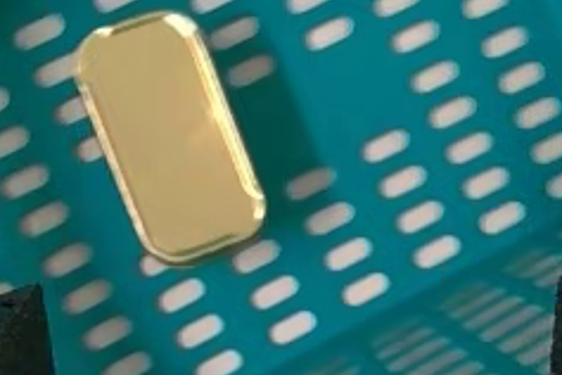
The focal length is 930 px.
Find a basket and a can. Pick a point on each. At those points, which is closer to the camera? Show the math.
Basket: pixel (413, 41), depth ≈ 42.0 cm
Can: pixel (171, 136), depth ≈ 35.9 cm
Compare the depths: 35.9 < 42.0
Closer: can
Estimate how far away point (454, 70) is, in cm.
42.3
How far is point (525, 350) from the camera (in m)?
0.310
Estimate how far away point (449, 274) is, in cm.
42.8
